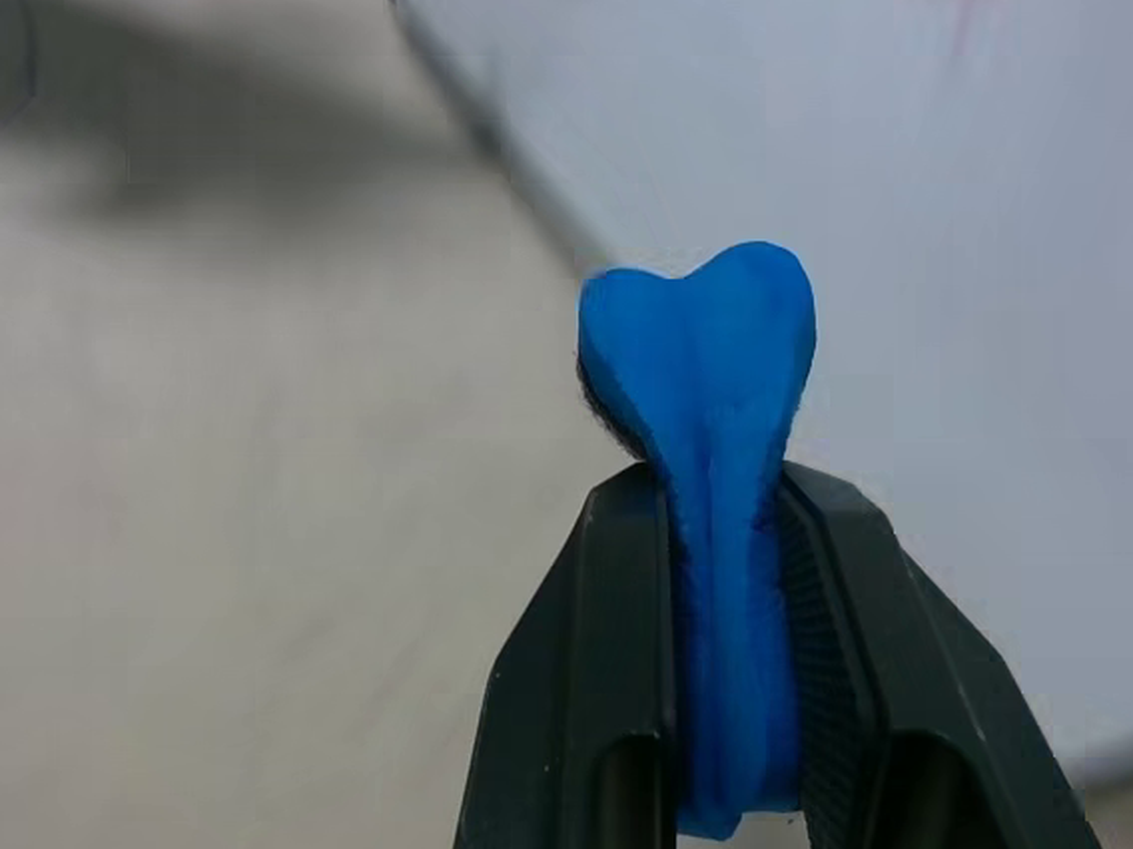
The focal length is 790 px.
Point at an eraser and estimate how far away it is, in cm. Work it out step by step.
Location: (717, 427)
Edges: (697, 268), (697, 836)
Size in pixels = 836 − 268 = 568 px
Actual size ≈ 6.7 cm
Depth = focal length × actual size / size in pixels = 790 × 6.7 / 568 = 9.3 cm
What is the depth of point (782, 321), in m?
0.094
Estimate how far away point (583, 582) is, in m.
0.066
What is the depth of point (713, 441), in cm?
8.7
